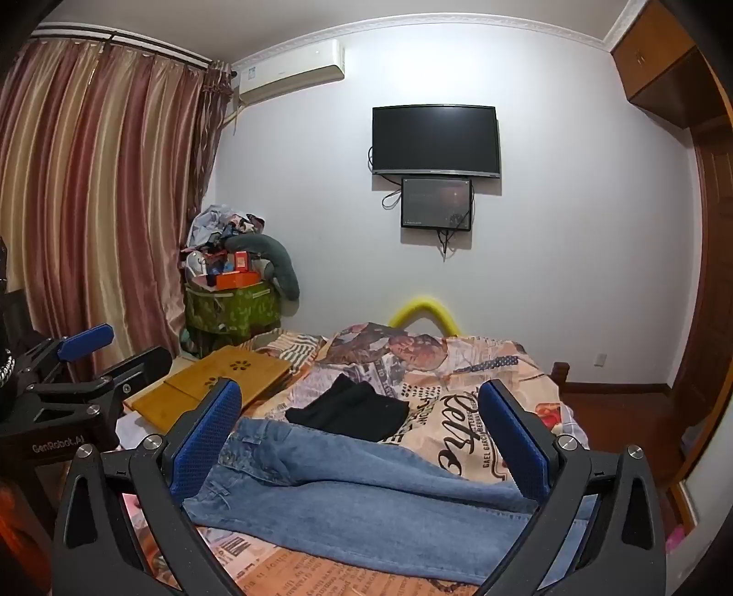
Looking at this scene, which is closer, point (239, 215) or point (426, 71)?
point (426, 71)

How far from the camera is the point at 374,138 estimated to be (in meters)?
1.47

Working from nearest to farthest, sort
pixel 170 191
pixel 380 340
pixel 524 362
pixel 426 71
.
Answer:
pixel 524 362, pixel 380 340, pixel 426 71, pixel 170 191

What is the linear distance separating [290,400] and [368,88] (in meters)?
1.82

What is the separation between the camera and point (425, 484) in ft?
1.20

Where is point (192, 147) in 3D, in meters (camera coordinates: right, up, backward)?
(-1.269, 1.199, -1.656)

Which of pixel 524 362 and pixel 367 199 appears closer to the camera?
pixel 524 362

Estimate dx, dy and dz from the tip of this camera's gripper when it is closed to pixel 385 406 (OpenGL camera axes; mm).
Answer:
(75, -242, -607)

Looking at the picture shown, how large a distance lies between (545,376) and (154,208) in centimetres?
224.1

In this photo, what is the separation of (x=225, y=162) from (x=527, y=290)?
94.30 inches

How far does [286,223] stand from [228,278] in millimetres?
578

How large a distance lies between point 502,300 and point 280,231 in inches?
60.14

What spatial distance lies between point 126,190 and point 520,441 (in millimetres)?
2006

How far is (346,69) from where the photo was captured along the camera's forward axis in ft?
4.76

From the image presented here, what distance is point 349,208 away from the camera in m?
1.71

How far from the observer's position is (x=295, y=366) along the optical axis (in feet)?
3.57

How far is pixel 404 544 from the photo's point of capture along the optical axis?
0.26 metres

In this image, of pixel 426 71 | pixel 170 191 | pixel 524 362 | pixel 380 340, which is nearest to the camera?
pixel 524 362

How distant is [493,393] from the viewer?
0.335ft

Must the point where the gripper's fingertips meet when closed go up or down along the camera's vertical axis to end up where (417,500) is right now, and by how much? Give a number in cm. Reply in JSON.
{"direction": "down", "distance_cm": 25.8}

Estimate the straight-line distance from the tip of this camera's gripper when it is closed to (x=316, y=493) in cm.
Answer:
34.6

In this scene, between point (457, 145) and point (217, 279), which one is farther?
point (217, 279)

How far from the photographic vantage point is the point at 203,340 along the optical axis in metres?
1.86

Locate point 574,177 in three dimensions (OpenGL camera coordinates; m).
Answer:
(1.269, 0.744, -1.178)

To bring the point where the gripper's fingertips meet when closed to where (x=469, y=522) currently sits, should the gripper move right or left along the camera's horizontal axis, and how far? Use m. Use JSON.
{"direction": "right", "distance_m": 0.161}

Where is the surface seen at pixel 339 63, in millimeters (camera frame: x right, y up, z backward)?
(-120, 1580, -1369)

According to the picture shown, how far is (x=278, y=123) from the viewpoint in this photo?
5.636ft
